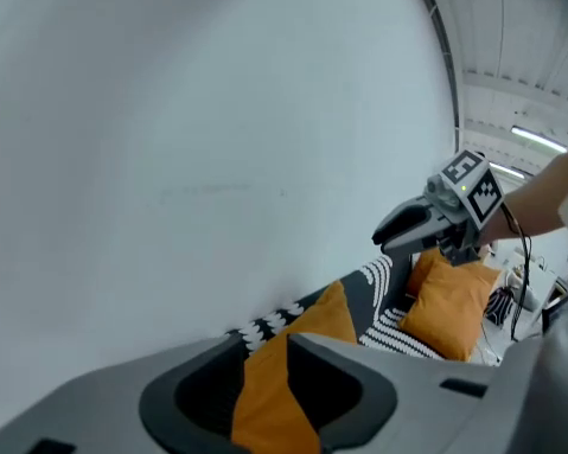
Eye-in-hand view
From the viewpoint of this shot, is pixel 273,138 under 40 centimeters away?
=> yes
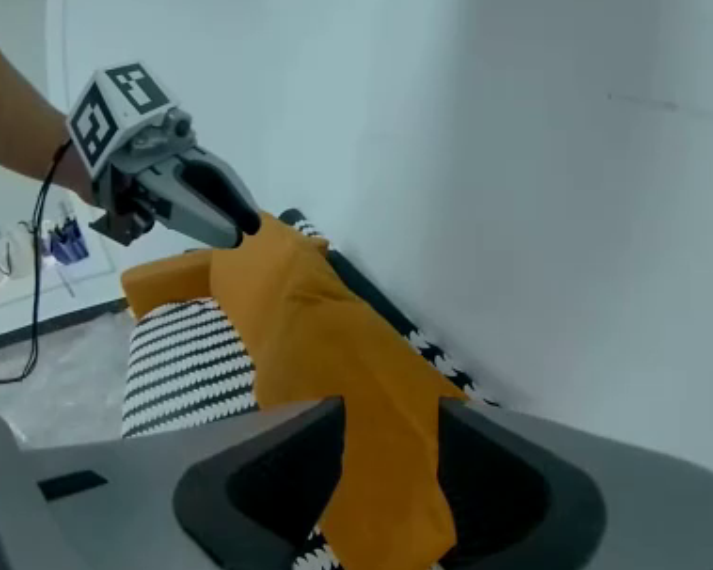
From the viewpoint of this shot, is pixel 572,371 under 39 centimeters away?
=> yes
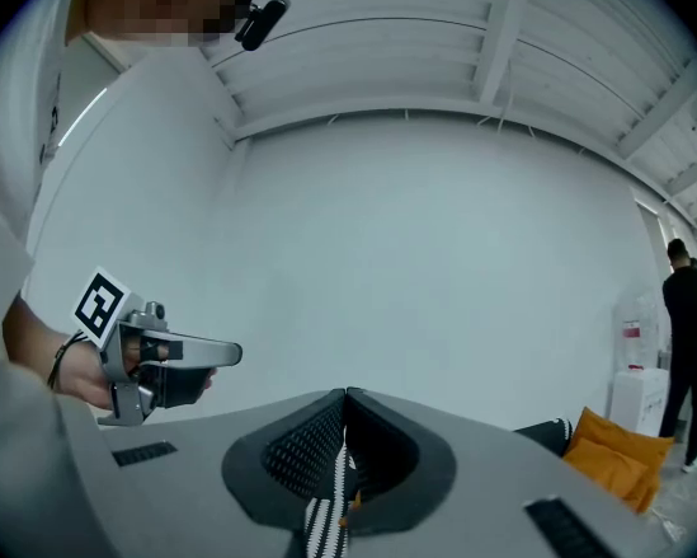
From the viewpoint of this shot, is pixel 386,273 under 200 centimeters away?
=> yes
